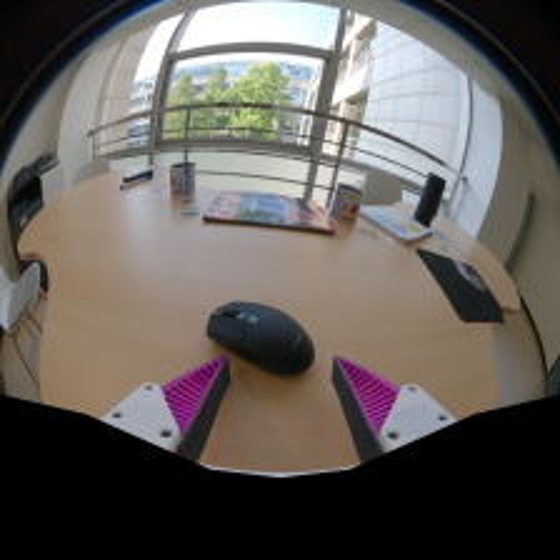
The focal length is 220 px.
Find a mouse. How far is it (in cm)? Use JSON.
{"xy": [266, 336], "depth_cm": 19.0}
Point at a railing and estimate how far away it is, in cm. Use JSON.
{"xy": [348, 153], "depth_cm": 158.9}
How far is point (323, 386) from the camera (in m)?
0.19
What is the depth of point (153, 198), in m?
0.49
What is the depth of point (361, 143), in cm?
151.8
